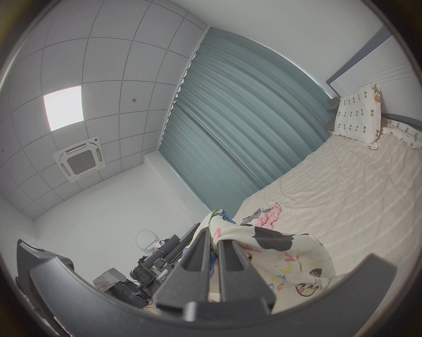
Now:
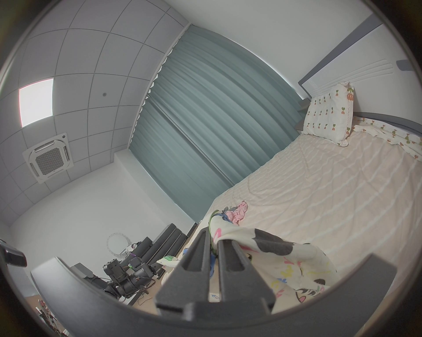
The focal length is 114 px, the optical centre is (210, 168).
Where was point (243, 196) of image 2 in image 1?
[276, 198]
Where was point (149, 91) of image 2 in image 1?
[176, 96]
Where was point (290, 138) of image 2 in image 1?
[321, 139]
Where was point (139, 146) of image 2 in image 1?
[169, 148]
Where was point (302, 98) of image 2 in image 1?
[331, 97]
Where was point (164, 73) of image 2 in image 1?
[190, 78]
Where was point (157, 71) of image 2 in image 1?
[183, 76]
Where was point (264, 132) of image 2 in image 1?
[294, 133]
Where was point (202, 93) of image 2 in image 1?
[230, 95]
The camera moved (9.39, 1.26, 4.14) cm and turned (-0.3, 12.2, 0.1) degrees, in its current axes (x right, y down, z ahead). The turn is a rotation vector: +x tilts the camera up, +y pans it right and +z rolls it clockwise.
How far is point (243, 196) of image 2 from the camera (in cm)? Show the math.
Same point in image 1: (276, 198)
Lens distortion: too large to triangulate
Estimated depth ~ 112.5 cm
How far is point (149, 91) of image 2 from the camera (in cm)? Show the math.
Same point in image 1: (176, 96)
Lens distortion: too large to triangulate
Estimated depth ~ 190.3 cm
